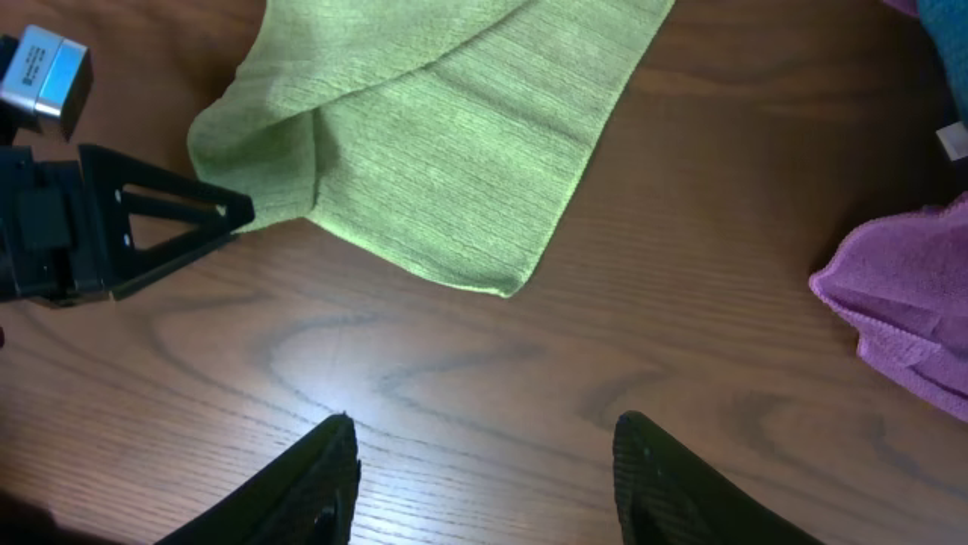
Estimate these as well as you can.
### If you kept only the pixel columns with index above width / 2, would the part of the purple cloth @ (893, 282) still be visible?
Yes

### Would the test x < width / 2 evaluate to true for the purple cloth @ (893, 282)?
No

